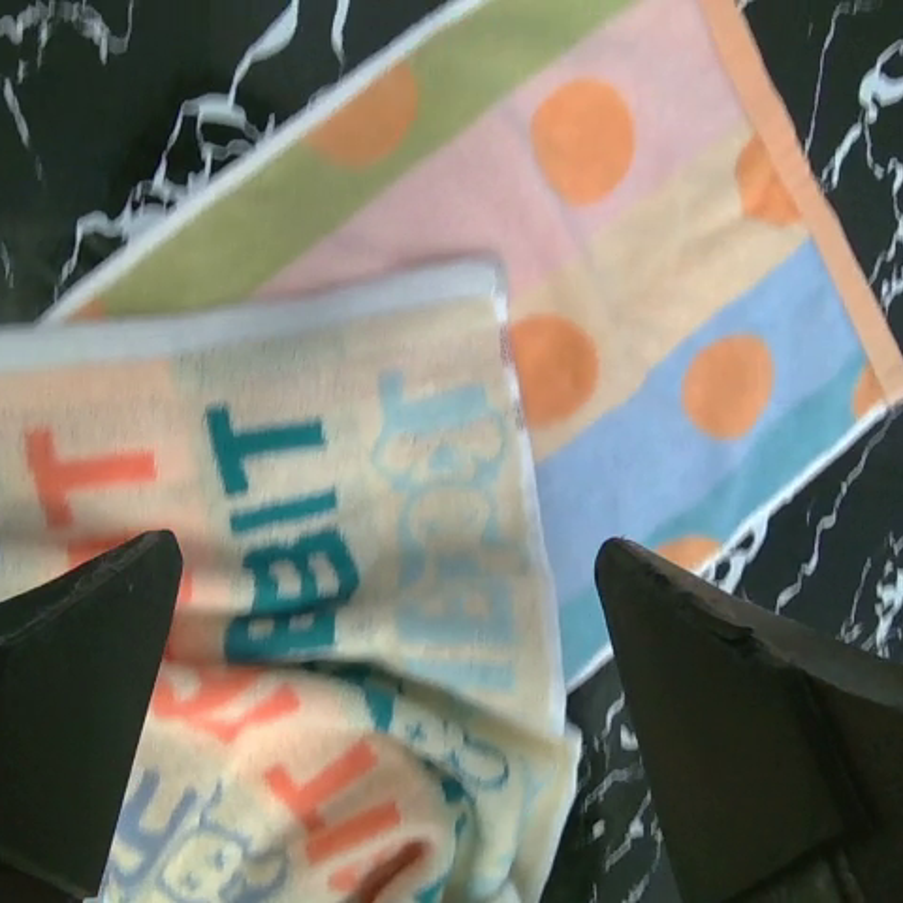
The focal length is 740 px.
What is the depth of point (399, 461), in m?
0.273
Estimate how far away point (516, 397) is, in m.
0.284
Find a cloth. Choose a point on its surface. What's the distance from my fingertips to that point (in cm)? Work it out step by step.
Where the fingertips would meet: at (388, 553), depth ≈ 14.9 cm
Cloth: at (702, 343), depth ≈ 30.6 cm
Ahead = object depth − fingertip depth = 30.6 − 14.9 = 15.7 cm
Right of the fingertips ≈ 13.0 cm
Down from the fingertips ≈ -6.8 cm
Straight-line distance = √(ahead² + right² + down²) = √(15.7² + 13.0² + (-6.8)²) = 21.5 cm
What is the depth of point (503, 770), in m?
0.281
